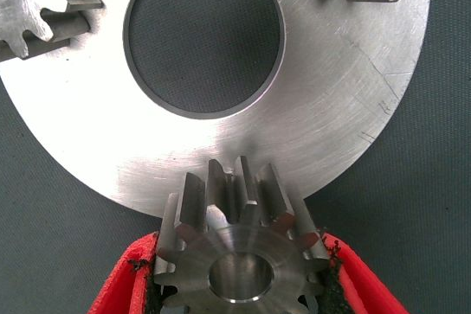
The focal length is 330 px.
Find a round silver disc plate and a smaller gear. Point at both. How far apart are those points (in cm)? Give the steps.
Round silver disc plate: at (334, 90), depth ~ 10.8 cm
Smaller gear: at (238, 254), depth ~ 8.2 cm
Difference across the image ~ 5.7 cm
Depth difference = 10.8 - 8.2 = 2.6 cm
Distance = sqrt(difference across the image**2 + depth difference**2) = sqrt(5.7**2 + 2.6**2) = 6.3 cm
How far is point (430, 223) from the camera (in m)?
0.141
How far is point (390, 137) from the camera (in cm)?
12.5
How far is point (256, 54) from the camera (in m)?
0.109
